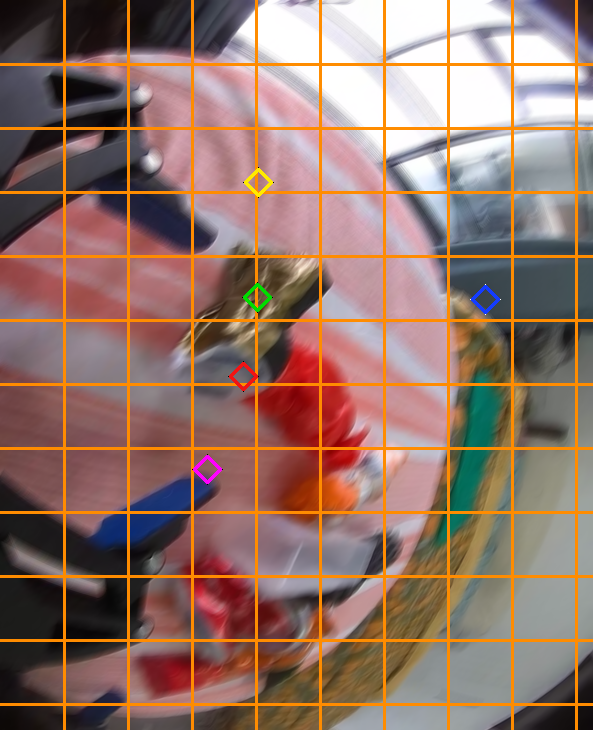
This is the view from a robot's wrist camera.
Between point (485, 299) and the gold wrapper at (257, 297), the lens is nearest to the gold wrapper at (257, 297).
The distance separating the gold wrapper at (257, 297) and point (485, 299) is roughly 1.789 m.
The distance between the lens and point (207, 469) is 0.137 m.
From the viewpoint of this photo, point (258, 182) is 0.147 m away.
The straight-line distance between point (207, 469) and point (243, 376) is 0.066 m.
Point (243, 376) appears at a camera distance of 0.103 m.
